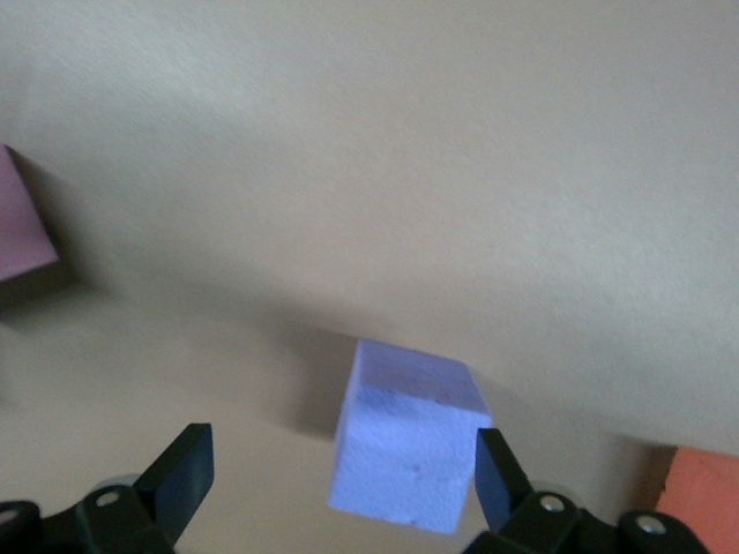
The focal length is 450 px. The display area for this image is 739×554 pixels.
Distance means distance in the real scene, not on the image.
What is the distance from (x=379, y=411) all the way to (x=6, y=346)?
211 millimetres

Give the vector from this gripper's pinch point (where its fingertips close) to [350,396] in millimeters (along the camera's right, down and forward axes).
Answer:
(0, -11, 35)

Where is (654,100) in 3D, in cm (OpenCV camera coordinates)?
(13.8, -8.9, 21.8)

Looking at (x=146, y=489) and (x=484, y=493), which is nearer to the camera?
(x=146, y=489)

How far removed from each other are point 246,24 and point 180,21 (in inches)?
1.23

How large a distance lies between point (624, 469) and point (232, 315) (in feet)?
0.779

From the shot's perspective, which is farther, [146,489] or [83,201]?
[83,201]

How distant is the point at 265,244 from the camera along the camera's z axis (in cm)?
23.1

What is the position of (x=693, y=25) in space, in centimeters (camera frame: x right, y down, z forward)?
(15.3, -12.2, 21.2)

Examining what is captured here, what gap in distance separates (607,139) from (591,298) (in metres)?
0.081

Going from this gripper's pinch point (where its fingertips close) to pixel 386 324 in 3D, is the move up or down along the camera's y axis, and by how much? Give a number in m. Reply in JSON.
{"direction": "up", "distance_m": 0.039}

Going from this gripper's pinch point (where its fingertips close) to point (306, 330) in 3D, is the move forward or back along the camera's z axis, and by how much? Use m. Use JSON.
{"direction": "forward", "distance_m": 0.075}

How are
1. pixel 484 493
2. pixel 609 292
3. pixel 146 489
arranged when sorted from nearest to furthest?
1. pixel 146 489
2. pixel 484 493
3. pixel 609 292

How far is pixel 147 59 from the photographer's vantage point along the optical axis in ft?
0.703

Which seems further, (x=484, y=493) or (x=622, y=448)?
(x=622, y=448)

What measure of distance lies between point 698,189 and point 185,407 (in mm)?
295

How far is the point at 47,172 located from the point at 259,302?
124 mm

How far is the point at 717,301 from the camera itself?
23.7 centimetres

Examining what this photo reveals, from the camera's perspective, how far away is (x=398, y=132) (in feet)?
0.725

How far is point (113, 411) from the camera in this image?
248 mm

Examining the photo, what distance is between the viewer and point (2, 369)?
0.799 ft

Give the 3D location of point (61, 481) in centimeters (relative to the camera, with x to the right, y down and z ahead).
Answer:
(-18.0, 11.5, 25.6)

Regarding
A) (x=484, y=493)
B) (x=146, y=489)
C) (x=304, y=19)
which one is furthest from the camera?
(x=304, y=19)

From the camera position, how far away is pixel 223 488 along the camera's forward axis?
25.7cm

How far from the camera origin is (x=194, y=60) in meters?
0.215

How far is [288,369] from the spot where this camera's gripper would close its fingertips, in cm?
8.8

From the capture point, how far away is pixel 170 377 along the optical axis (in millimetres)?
244
